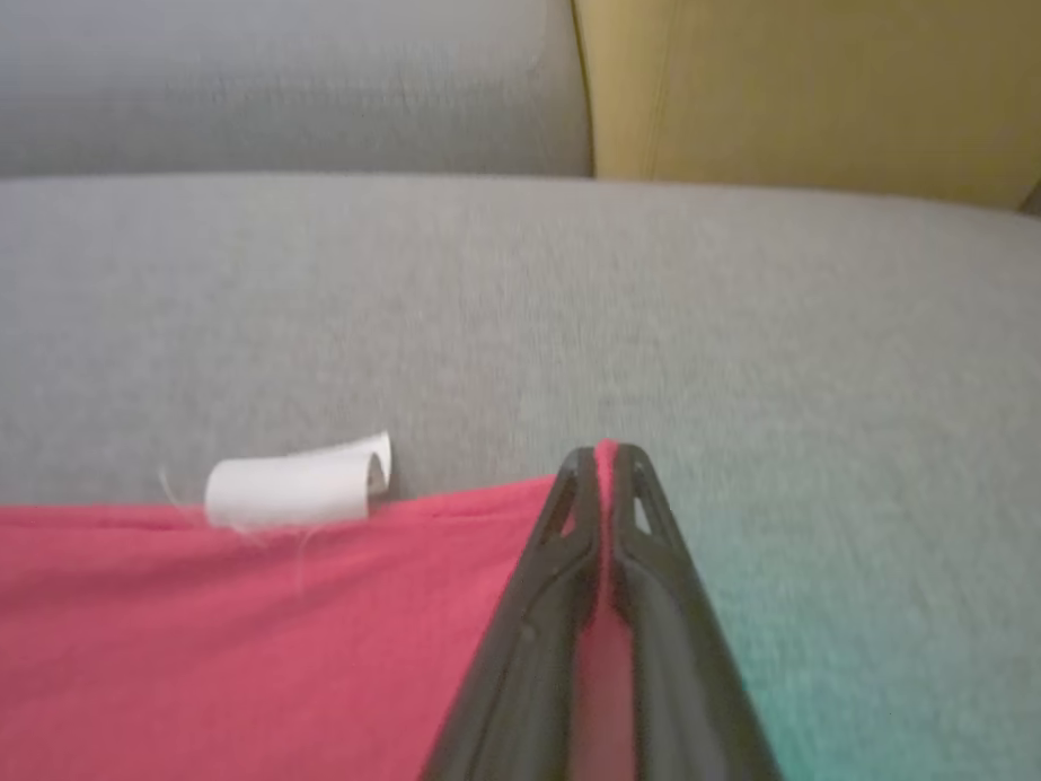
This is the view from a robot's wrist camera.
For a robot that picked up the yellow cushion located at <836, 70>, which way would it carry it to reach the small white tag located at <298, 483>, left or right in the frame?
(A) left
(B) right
A
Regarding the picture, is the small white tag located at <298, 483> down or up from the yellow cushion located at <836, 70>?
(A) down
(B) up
A
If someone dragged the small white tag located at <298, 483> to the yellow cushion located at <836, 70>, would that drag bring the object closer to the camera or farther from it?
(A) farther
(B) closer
A
